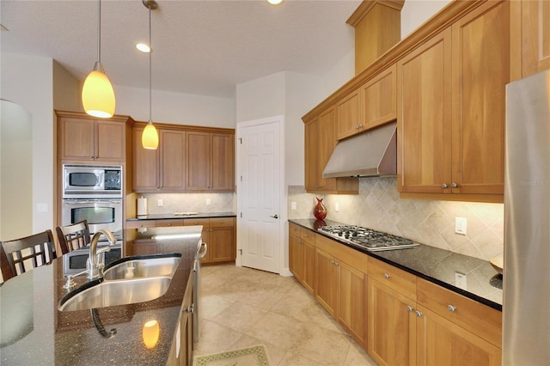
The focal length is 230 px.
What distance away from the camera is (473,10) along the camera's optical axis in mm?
1320

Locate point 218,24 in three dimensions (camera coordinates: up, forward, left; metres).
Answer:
(1.77, 2.62, 0.63)

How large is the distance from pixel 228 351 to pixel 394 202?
6.71 feet

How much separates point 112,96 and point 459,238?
8.20 ft

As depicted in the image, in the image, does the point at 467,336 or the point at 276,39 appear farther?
the point at 276,39

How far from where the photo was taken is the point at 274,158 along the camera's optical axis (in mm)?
3756

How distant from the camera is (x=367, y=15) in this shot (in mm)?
2422

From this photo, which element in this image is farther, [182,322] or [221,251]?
[221,251]

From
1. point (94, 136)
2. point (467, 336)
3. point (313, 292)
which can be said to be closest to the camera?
point (467, 336)

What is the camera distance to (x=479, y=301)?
1073mm

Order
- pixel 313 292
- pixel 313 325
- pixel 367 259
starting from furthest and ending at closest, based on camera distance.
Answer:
pixel 313 292 > pixel 313 325 > pixel 367 259

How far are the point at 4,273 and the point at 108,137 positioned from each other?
280 centimetres

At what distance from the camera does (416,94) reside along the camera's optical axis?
5.51ft

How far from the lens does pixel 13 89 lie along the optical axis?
315 cm

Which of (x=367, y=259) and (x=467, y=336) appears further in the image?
(x=367, y=259)

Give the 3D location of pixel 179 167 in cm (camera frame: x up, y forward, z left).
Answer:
(27, 425, 173)

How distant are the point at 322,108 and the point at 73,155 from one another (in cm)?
369

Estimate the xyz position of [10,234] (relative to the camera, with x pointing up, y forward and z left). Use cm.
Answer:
(-79, 357, 402)

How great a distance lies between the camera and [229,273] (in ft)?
12.4

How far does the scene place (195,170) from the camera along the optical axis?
4.32m

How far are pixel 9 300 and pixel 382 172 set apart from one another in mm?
2239

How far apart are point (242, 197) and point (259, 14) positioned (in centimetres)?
261

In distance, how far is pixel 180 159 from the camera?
13.9 ft
